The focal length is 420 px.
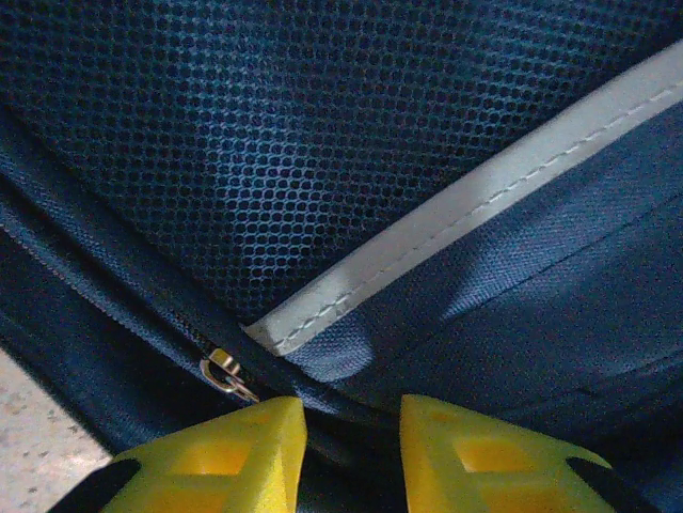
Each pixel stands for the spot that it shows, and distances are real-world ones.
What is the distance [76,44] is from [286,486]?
82 millimetres

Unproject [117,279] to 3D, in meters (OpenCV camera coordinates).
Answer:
(-0.043, 0.004, 0.079)

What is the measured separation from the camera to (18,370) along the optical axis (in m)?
0.126

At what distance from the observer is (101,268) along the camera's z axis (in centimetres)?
7.8

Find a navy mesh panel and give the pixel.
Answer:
(267, 128)

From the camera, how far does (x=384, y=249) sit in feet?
0.253

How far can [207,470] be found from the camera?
0.073 meters

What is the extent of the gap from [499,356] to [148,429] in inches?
3.34

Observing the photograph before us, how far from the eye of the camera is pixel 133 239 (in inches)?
3.01

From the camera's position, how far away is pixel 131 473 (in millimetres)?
61

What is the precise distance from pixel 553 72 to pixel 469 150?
0.063ft

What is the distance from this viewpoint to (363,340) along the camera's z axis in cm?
8.4

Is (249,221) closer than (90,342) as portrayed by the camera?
Yes

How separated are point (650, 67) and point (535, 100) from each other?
2.1 centimetres

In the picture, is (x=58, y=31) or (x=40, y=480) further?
(x=40, y=480)

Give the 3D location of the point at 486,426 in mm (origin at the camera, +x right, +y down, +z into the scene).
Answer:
(25, 29, 73)

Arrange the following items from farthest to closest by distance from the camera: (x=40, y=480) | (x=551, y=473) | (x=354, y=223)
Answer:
(x=40, y=480), (x=354, y=223), (x=551, y=473)

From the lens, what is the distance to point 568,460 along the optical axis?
6.2 centimetres
